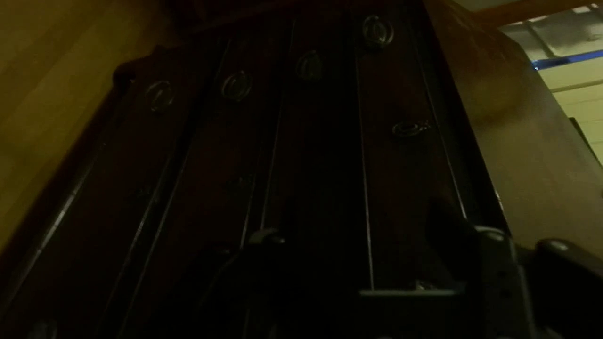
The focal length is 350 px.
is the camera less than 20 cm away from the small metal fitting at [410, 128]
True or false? False.
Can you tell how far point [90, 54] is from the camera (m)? 0.901 m.
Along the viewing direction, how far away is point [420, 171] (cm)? 42.9 cm.
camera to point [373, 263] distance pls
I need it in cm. 37.8 cm.
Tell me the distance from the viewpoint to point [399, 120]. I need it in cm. 49.3 cm.
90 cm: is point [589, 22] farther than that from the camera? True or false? True.
